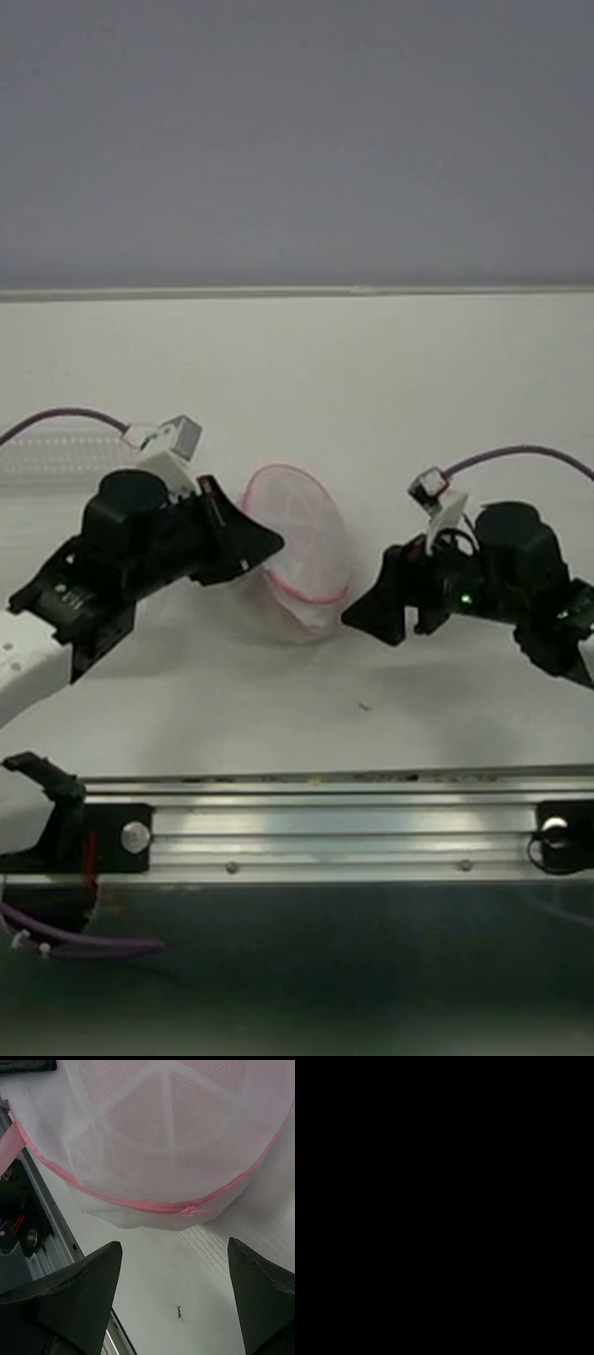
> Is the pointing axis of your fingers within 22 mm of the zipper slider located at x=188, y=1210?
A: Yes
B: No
A
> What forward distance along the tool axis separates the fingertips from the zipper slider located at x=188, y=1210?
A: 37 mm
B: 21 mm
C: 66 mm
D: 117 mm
B
